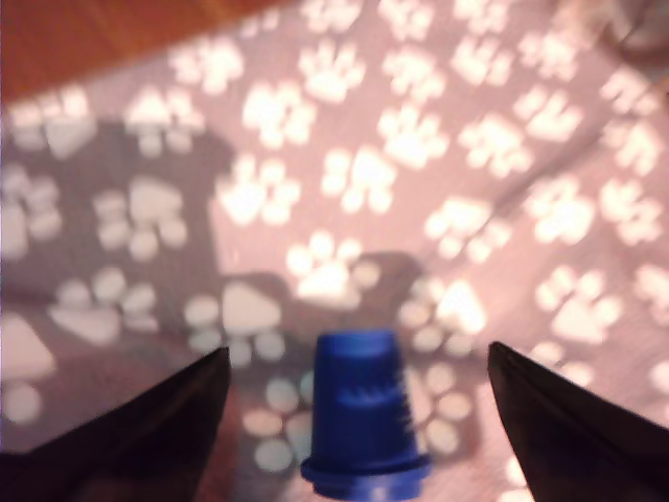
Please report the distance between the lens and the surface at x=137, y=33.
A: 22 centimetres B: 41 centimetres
A: 22 centimetres
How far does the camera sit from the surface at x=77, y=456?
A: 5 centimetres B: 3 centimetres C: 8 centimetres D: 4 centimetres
C: 8 centimetres
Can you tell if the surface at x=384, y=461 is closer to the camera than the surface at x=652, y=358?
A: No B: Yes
B: Yes
